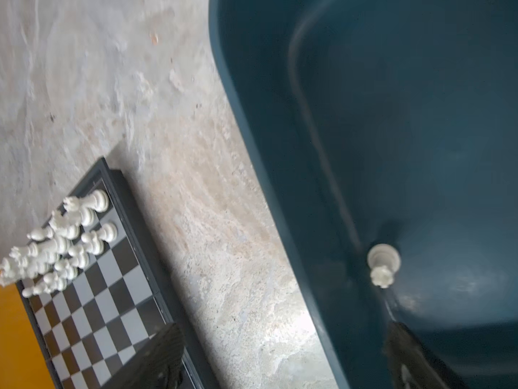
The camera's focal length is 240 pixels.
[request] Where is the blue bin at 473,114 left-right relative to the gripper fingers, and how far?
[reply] 10.0 centimetres to the right
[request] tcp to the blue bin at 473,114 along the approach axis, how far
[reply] 6.6 centimetres
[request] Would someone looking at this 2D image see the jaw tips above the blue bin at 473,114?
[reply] no
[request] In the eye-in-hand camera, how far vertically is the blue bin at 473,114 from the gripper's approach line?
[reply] 6.7 centimetres up
